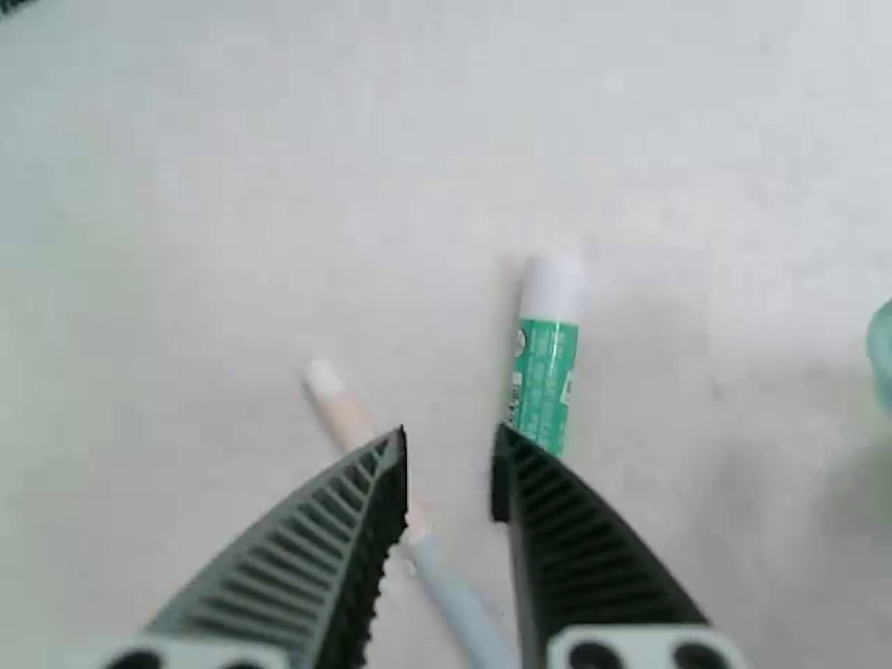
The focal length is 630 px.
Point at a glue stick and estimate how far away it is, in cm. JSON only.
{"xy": [552, 303], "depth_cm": 20.0}
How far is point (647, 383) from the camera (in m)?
0.199
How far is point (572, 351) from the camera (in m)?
0.201
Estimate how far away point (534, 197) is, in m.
0.210
